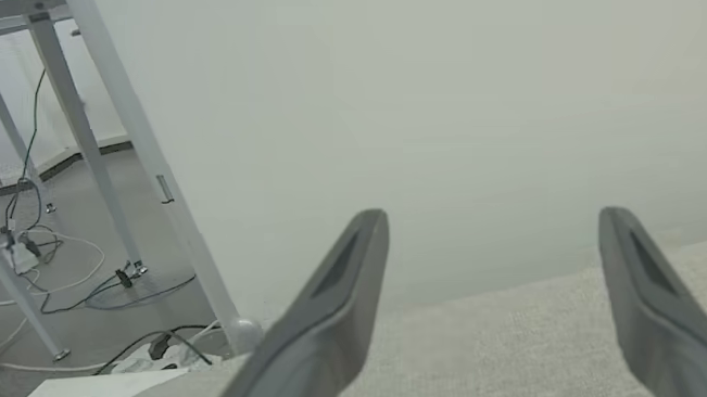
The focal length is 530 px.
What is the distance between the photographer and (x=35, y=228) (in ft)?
7.424

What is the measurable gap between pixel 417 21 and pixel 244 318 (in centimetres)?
45.0

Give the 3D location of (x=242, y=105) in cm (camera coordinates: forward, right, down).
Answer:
(62.0, -11.8, -10.3)

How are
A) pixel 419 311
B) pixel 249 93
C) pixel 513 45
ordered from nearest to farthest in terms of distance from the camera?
pixel 419 311
pixel 513 45
pixel 249 93

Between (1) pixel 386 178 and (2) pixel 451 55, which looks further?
(1) pixel 386 178

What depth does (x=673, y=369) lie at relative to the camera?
6.4 cm

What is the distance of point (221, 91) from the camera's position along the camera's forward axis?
616 mm

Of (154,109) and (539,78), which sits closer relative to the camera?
(539,78)

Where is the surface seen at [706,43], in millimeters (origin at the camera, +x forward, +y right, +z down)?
(509, 381, -171)

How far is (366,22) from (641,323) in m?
0.527

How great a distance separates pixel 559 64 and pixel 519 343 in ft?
1.091

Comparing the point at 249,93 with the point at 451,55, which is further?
the point at 249,93

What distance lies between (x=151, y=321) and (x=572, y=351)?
121.8 cm

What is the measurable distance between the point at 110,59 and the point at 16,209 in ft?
7.268

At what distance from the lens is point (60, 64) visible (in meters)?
1.410

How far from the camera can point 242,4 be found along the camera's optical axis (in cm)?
57.2

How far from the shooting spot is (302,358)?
75 millimetres

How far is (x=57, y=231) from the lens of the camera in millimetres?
2255

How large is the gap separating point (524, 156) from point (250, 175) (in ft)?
1.051

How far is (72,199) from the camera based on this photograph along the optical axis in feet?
8.587

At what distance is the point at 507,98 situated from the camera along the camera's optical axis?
0.570 m

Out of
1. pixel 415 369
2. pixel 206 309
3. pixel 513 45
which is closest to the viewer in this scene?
pixel 415 369

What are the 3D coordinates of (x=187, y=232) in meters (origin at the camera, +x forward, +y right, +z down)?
(0.702, -0.196, 0.041)
